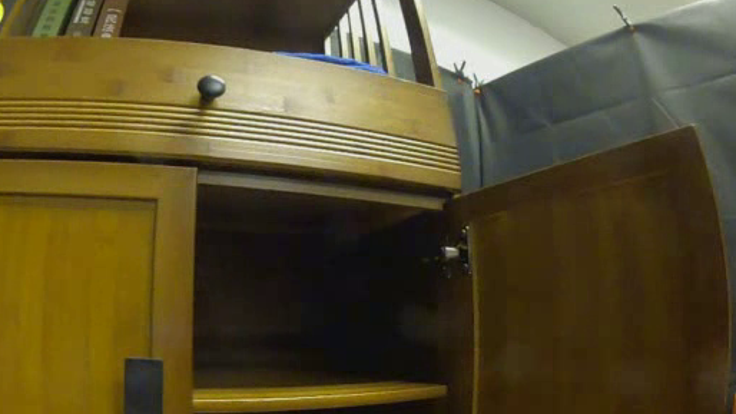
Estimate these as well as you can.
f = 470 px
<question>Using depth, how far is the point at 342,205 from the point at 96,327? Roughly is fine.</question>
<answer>about 28 cm</answer>
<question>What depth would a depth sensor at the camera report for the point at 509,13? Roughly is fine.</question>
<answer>about 239 cm</answer>
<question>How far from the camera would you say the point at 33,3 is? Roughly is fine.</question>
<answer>about 53 cm</answer>
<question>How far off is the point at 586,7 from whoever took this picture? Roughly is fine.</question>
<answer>about 237 cm</answer>
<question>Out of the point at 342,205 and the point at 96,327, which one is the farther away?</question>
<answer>the point at 342,205</answer>
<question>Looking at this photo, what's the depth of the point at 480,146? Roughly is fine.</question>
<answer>about 147 cm</answer>
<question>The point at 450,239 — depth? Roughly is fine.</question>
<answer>about 49 cm</answer>
